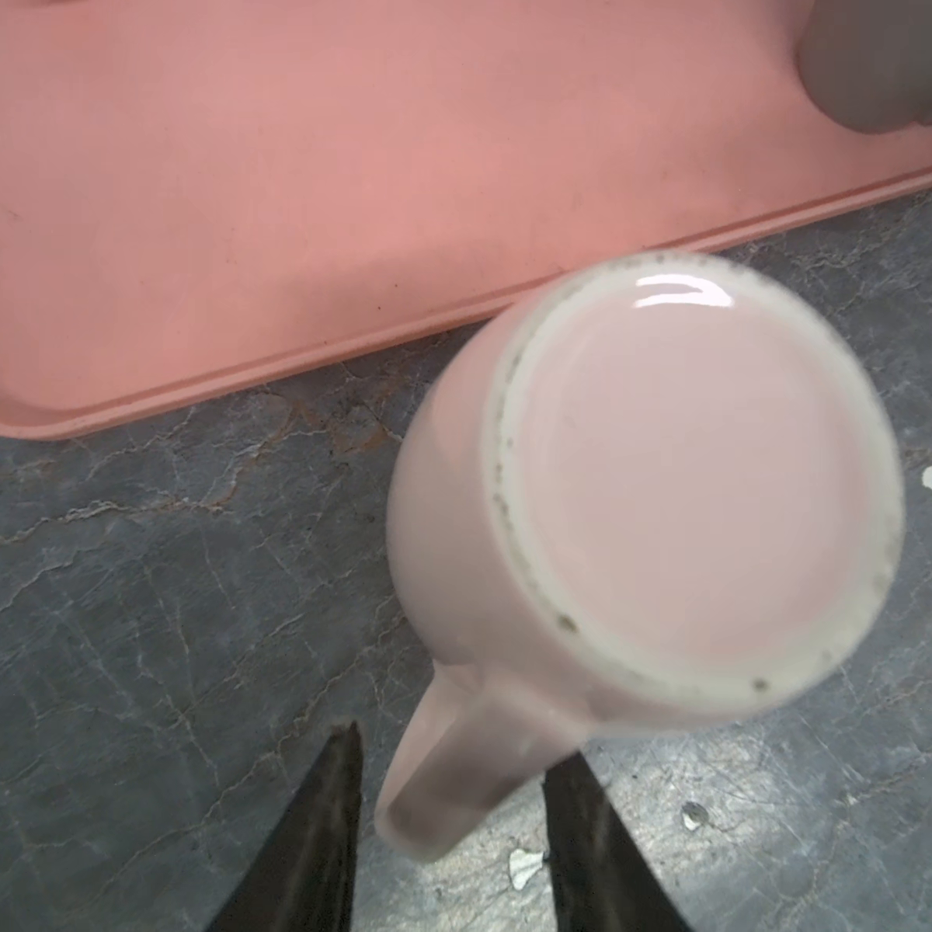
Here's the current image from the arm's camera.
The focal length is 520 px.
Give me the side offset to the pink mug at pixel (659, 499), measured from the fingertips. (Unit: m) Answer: Right 0.025 m.
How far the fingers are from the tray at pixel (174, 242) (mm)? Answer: 164 mm.
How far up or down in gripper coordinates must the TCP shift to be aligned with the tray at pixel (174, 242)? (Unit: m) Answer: Up 0.071 m.
